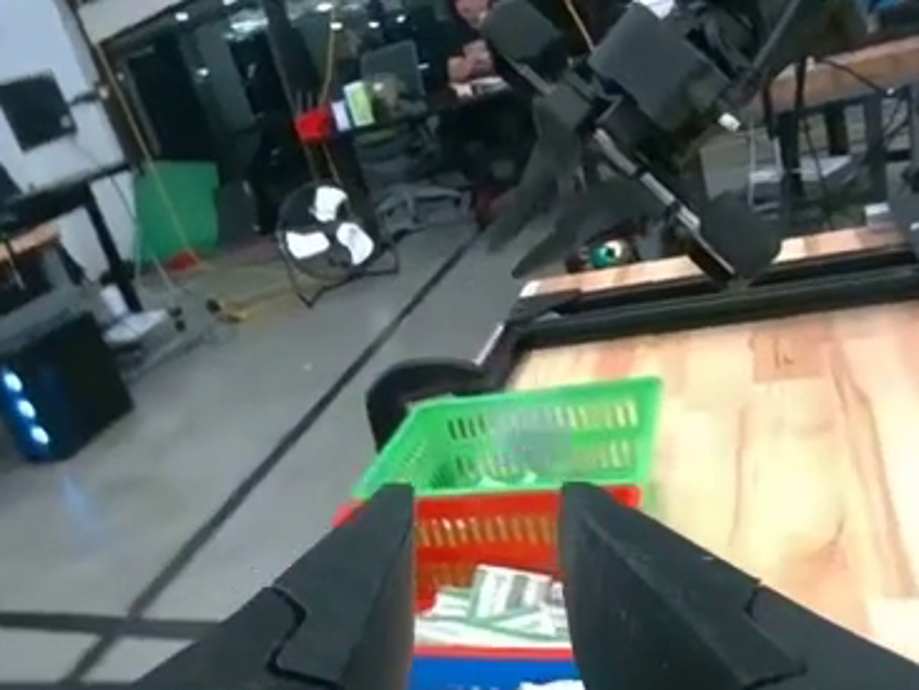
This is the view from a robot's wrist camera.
**Question:** Still short of the small green plastic bin located at 538,440 after the jaws advance 800 mm straight ahead?
**Answer:** nope

**Question:** how far is the small green plastic bin located at 538,440 off the gripper centerline, left or right? No need to be exact. Tell me briefly.
**Answer:** I'd say 62 mm right.

